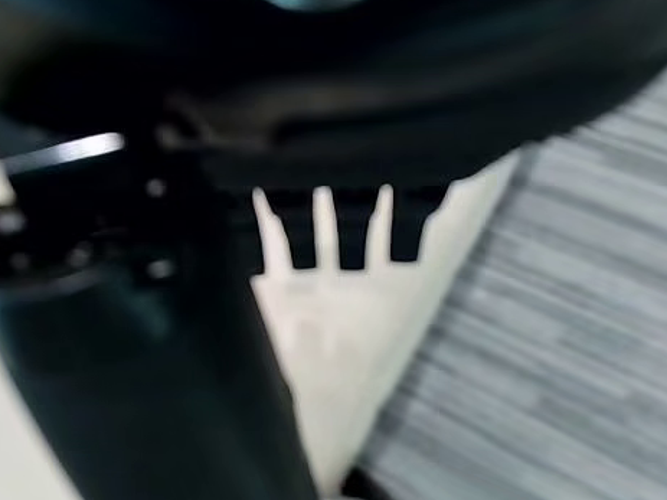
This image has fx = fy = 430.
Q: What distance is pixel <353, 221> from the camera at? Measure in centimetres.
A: 11.5
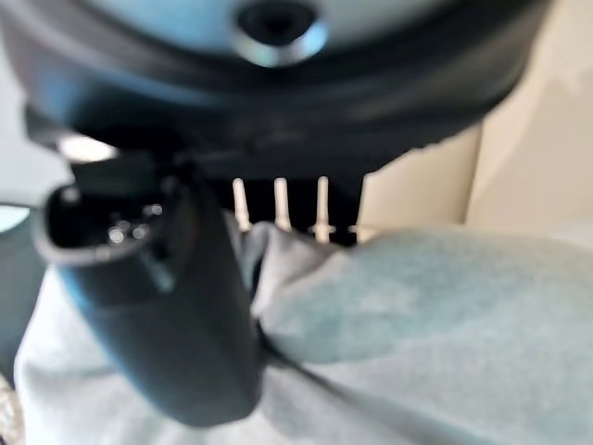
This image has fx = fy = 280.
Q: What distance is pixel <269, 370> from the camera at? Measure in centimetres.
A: 9.4
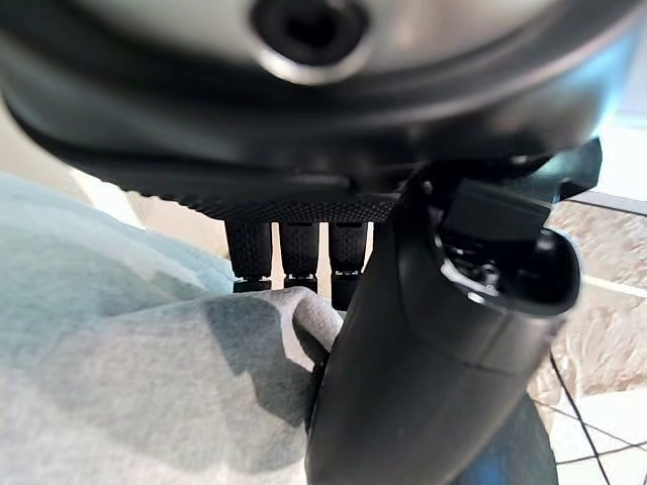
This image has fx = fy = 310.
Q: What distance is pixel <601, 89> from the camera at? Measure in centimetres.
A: 4.7
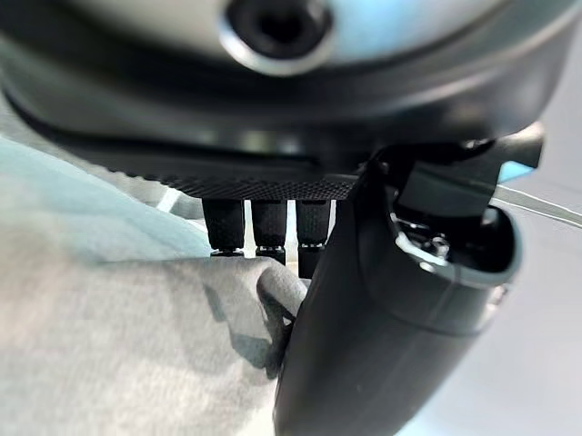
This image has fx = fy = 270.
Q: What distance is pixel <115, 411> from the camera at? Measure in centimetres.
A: 8.7
